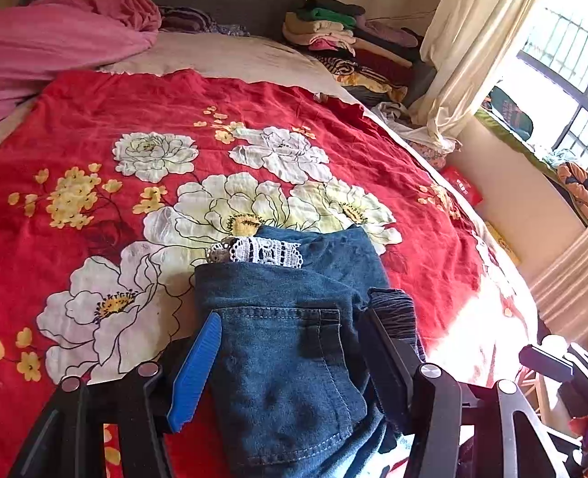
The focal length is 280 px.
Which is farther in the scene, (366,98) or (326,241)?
(366,98)

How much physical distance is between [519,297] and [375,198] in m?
0.33

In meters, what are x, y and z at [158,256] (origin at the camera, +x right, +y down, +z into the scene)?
(-0.114, 0.014, 0.216)

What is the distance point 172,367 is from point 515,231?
6.042 ft

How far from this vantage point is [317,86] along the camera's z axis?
34.28 inches

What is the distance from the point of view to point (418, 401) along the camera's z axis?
0.211ft

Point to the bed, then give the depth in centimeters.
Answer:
(243, 56), 92.7 centimeters

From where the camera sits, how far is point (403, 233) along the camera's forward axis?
0.36m

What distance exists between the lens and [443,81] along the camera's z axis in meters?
1.37

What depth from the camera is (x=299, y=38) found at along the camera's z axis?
148.3 cm

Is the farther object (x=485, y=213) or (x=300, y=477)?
(x=485, y=213)

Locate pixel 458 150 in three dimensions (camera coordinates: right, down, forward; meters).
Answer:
(1.033, -0.560, 1.472)

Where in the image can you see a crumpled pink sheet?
(16, 49)

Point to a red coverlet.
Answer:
(39,249)

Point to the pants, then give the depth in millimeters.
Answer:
(288, 394), 146 millimeters

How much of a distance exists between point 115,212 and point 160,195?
0.05m

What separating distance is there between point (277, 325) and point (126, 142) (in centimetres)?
28.8

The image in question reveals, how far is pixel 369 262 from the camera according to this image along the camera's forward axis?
0.872 ft

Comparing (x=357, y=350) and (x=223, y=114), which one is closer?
(x=357, y=350)

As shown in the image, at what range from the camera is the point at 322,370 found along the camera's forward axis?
16.6 centimetres

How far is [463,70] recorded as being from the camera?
48.06 inches
